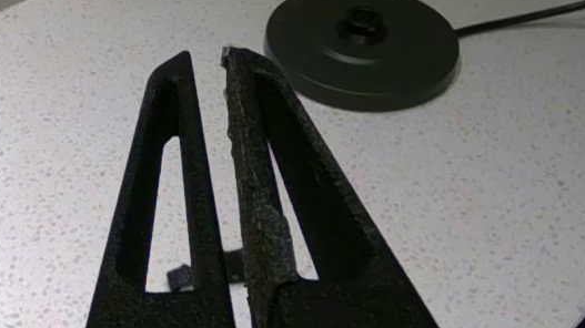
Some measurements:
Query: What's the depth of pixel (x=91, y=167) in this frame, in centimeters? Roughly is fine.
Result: 45 centimeters
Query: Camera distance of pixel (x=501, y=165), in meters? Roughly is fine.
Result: 0.49 meters
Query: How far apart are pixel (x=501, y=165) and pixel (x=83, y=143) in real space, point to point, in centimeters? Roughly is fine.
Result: 27 centimeters
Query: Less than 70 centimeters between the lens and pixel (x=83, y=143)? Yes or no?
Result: Yes
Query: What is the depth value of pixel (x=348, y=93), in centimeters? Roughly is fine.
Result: 51 centimeters
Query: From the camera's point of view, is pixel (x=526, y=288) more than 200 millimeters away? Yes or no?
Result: Yes
